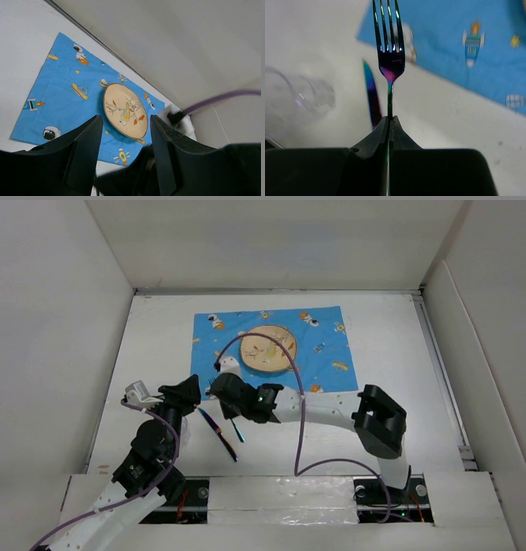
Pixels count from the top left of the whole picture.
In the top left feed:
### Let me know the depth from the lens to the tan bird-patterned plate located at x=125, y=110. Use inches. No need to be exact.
21 in.

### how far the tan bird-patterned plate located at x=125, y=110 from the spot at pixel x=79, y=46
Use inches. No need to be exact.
10 in.

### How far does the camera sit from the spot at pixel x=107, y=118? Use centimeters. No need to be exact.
46 cm.

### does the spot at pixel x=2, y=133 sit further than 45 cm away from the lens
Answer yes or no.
No.

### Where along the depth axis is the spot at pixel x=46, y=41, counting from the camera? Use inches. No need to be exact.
17 in.

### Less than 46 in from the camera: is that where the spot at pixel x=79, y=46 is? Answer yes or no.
Yes.

